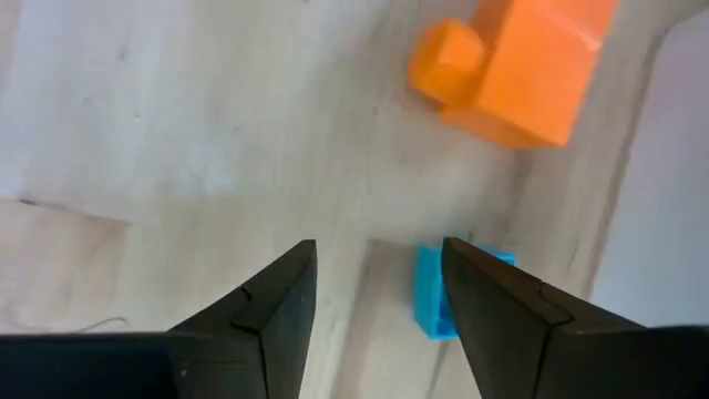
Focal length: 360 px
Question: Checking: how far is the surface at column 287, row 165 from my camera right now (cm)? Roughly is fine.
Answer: 14

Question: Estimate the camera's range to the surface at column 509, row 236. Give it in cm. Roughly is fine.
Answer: 16

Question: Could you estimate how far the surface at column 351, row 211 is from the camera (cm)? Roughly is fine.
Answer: 14

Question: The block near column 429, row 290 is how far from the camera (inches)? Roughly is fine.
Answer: 5

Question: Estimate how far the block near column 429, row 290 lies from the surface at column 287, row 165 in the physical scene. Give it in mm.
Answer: 72

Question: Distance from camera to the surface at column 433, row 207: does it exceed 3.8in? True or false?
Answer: True.

